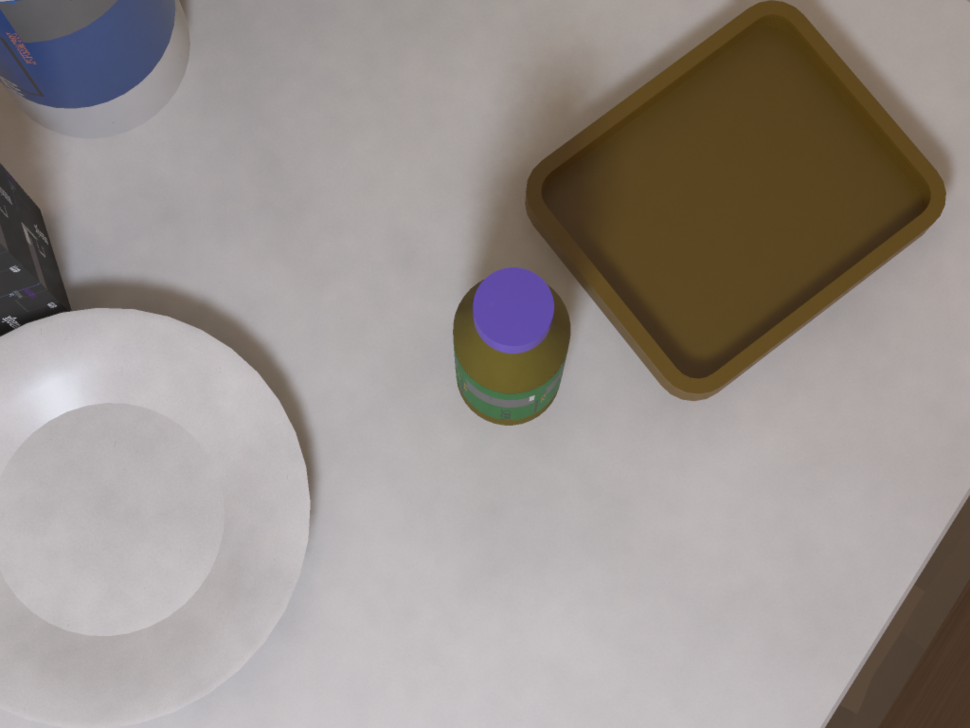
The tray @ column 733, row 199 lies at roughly 79.1 centimetres from the camera.
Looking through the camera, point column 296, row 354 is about 78.0 centimetres away.
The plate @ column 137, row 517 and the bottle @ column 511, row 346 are 20.7 centimetres apart.
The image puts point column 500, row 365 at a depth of 67.4 centimetres.
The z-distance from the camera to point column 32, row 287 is 72.6 centimetres.
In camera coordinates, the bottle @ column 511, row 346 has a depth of 65.0 centimetres.
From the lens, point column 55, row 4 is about 66.0 centimetres away.
